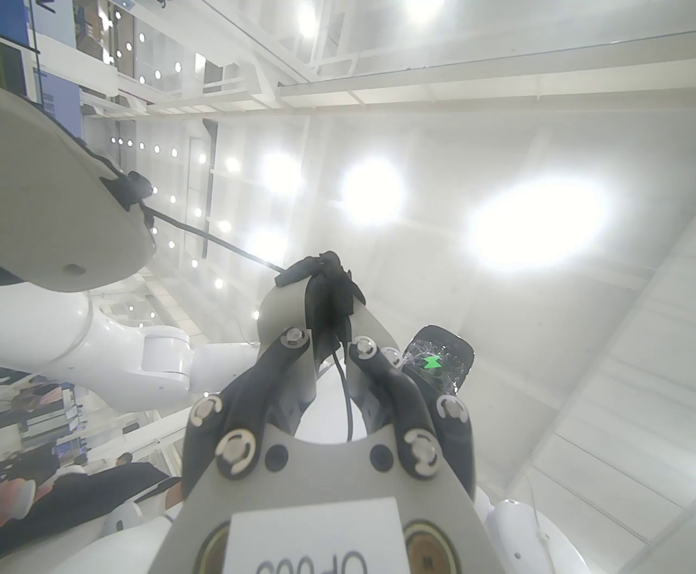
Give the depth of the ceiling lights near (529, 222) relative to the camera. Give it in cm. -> I'd say 374.5 centimetres.
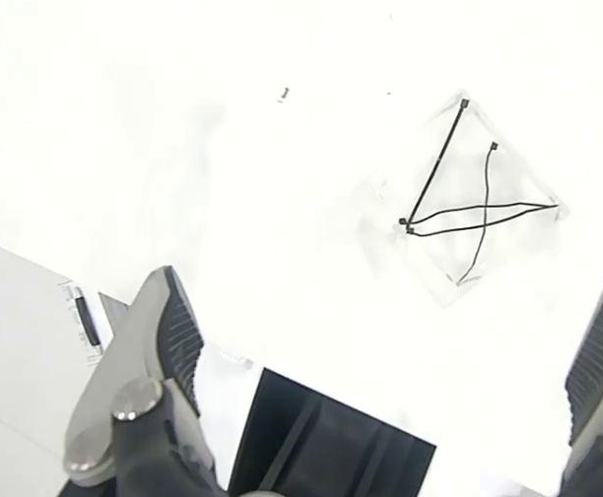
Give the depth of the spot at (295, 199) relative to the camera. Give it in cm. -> I'd say 33.2 centimetres.
